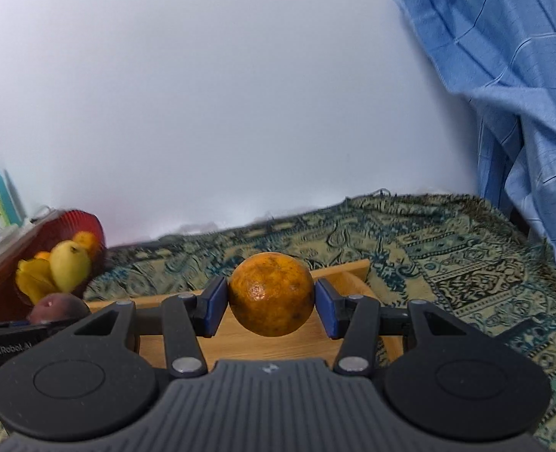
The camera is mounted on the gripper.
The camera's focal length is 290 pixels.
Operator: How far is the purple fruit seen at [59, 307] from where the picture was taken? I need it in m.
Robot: 0.181 m.
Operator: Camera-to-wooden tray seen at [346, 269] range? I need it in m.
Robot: 0.274 m.
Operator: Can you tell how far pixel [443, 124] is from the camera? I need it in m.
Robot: 0.485 m.
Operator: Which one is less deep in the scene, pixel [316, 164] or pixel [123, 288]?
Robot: Pixel [123, 288].
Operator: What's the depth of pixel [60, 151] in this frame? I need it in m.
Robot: 0.511 m.
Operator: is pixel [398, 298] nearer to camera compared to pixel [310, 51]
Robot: Yes.
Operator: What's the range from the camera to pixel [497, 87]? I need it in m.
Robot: 0.298 m.
